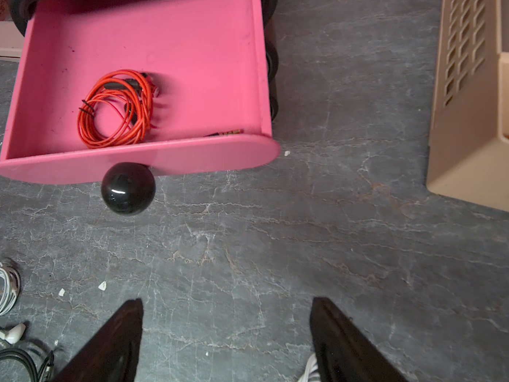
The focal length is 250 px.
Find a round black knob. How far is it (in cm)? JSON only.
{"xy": [128, 188], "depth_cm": 13.7}
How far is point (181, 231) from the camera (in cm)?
26.9
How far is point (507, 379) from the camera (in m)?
0.178
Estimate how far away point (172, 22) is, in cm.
19.4
